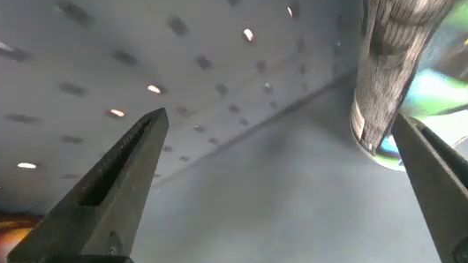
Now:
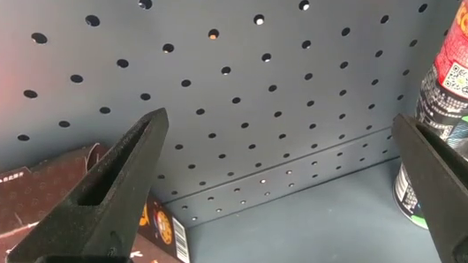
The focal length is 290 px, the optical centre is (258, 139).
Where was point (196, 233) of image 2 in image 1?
hidden
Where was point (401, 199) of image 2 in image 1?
[360, 137]
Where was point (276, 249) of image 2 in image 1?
[209, 226]
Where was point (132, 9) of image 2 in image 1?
out of view
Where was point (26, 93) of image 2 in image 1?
out of view
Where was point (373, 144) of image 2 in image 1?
[314, 65]
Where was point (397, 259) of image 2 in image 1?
[360, 214]
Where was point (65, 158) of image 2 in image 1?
out of view
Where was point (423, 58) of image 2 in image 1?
out of view
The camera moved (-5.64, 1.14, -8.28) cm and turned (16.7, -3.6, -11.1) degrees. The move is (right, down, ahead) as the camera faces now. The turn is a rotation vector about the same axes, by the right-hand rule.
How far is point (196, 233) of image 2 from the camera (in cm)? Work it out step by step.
In image 1: hidden, so can't triangulate
Depth by eye ≈ 28.7 cm
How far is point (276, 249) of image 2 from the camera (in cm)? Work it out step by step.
In image 1: (209, 226)
Lens distortion: small
Without the rotation = (209, 226) rotated by (-16.7, 3.6, 11.1) degrees = (195, 316)
Parallax in x = 195 − 276 = -81 px
Pixels from centre = 195 − 258 = -63 px
Depth = (focal length × move right − pixels from centre × move ahead) ÷ parallax = (290 × (-5.64) − (-63) × (-8.28)) ÷ (-81) = (-1635.6 − 521.64) ÷ (-81) = -2157.24 ÷ (-81) = 26.6 cm
